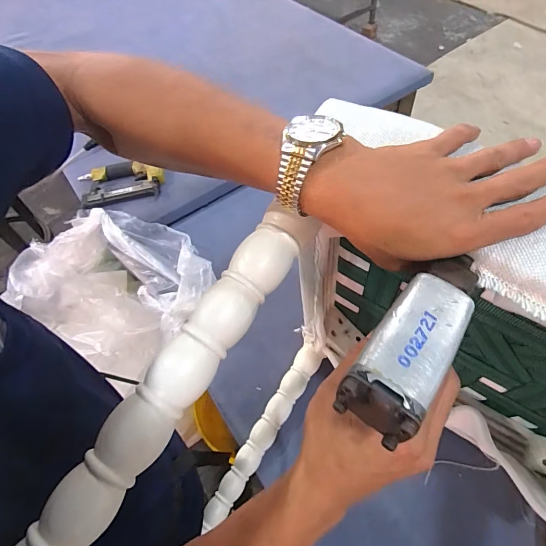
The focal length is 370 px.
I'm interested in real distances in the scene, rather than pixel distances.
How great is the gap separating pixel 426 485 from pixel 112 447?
53.9cm

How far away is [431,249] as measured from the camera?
0.230 metres

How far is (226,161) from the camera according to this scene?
0.821 feet

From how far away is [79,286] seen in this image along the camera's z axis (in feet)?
3.653

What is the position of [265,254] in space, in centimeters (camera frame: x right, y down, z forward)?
(-0.5, -1.4, 26.3)

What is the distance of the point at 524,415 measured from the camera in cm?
52.5

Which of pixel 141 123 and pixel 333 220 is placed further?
pixel 141 123

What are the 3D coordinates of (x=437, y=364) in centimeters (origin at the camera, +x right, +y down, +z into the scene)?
(8.6, 4.7, 19.3)

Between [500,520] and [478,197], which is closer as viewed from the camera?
[478,197]

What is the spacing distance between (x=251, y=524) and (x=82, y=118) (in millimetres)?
317

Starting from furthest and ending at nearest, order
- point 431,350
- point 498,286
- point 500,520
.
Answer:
point 500,520
point 498,286
point 431,350

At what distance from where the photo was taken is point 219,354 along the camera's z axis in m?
0.247

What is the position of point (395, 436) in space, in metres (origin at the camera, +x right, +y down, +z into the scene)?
(0.066, 0.087, 0.202)

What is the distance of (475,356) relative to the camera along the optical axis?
484 millimetres

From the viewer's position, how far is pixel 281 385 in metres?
0.649

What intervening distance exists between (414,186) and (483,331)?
0.284 m

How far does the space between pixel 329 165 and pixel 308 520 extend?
23.4 cm

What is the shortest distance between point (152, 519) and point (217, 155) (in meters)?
0.363

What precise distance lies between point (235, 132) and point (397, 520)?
61.1cm

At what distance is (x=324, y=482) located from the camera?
250 millimetres

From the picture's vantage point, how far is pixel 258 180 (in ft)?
0.803

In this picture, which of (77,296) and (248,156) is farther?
(77,296)

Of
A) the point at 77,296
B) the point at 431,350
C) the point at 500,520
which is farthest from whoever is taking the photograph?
the point at 77,296
